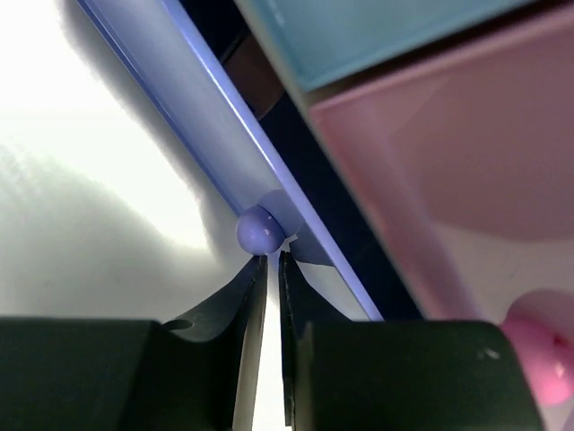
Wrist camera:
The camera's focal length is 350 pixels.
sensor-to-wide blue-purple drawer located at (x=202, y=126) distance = 12 centimeters
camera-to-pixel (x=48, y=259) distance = 14 centimeters
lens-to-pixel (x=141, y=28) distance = 11 centimeters
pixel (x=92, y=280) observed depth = 15 centimeters
